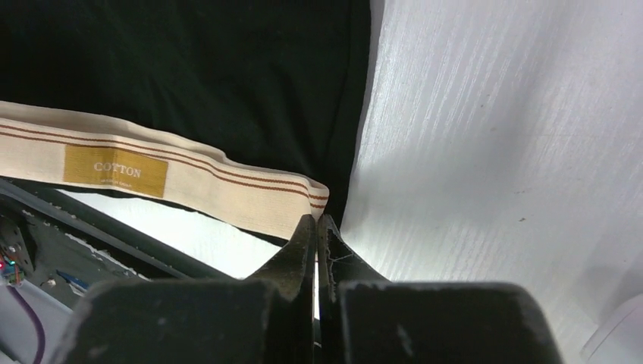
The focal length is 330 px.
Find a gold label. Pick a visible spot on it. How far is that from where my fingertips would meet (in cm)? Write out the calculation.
Where the fingertips would meet: at (316, 220), depth ≈ 15.0 cm
Gold label: at (105, 166), depth ≈ 18.9 cm
Forward = object depth - fingertip depth = 18.9 - 15.0 = 3.9 cm
Right of the fingertips ≈ -12.3 cm
Down from the fingertips ≈ -2.7 cm
Distance = √(forward² + right² + down²) = √(3.9² + (-12.3)² + (-2.7)²) = 13.2 cm
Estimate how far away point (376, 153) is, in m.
0.144
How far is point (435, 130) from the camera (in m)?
0.130
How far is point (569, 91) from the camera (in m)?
0.107
